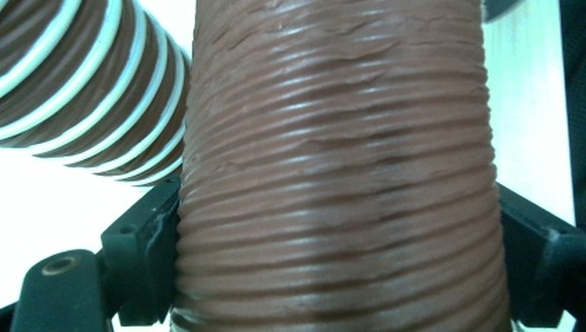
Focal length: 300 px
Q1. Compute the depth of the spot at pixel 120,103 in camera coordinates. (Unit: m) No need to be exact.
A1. 0.12 m

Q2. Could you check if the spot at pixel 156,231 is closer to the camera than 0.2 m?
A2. yes

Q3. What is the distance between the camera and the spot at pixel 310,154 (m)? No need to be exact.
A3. 0.05 m

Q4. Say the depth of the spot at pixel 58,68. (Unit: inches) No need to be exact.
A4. 4 in

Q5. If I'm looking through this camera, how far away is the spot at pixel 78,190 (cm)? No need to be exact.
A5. 20 cm

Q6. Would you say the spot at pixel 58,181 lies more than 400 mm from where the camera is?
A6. no

